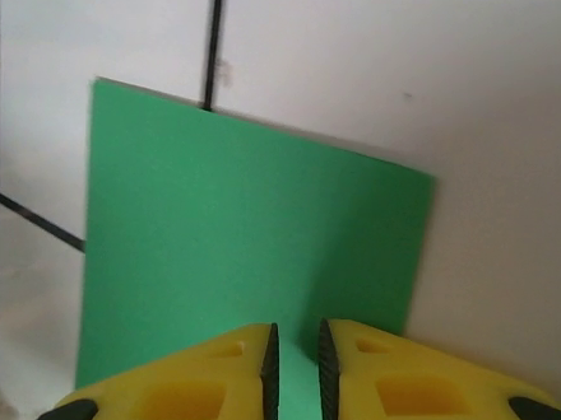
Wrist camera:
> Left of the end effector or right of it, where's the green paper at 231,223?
Left, I think.
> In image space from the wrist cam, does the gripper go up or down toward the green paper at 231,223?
The gripper should go up.
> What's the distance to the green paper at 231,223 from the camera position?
That's 10.8 cm.
